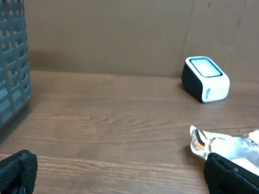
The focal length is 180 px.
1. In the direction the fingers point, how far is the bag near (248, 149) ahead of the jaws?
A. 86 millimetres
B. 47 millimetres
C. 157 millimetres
C. 157 millimetres
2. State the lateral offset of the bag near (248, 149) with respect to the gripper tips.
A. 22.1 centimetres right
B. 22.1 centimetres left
A. 22.1 centimetres right
